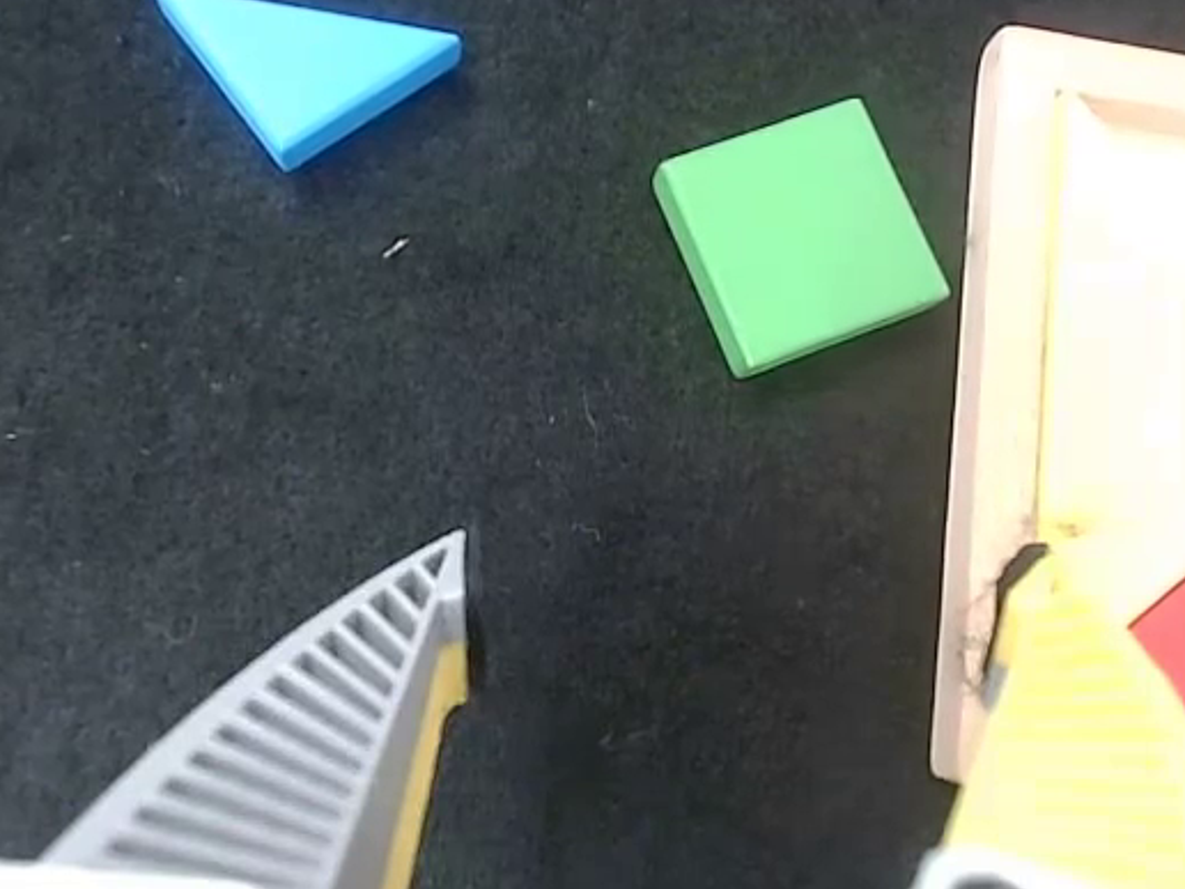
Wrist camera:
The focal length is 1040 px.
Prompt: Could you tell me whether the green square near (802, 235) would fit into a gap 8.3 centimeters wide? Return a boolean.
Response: true

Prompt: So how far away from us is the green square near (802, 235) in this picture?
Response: approx. 0.161 meters

